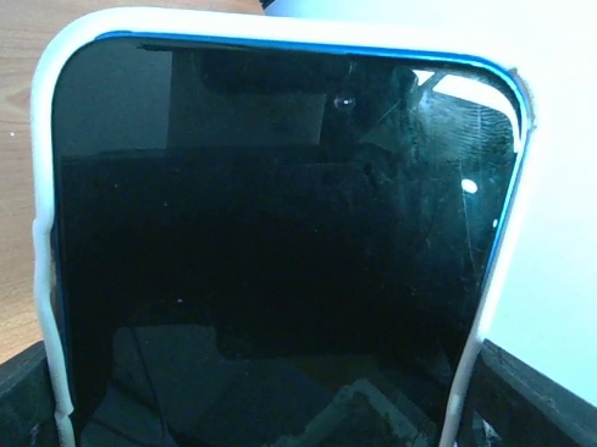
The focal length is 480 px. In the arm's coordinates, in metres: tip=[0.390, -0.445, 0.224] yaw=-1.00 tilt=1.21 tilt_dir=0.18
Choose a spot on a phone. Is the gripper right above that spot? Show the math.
Phone: pixel (278, 199)
Spot straight below the gripper: (259, 369)
Offset right in the image: about -0.024 m (measured in the arm's xy plane; from this camera angle, the point appears right of the landing spot)
Offset up in the image: about 0.016 m
Image right, in the arm's axes = (cos(yaw), sin(yaw)) = (cos(-1.00), sin(-1.00)) = (0.540, -0.841)
Image up, in the arm's axes = (-sin(yaw), cos(yaw)) = (0.841, 0.540)
Move = offset right * image right + offset up * image up = -0.024 * (0.540, -0.841) + 0.016 * (0.841, 0.540) = (0.000, 0.029) m
Target = tip + move = (0.390, -0.445) + (0.000, 0.029) = (0.390, -0.416) m
Distance to move = sqrt(0.000^2 + 0.029^2) = 0.029 m
Lined up (within 0.02 m)? 0.029 >= 0.02, so no
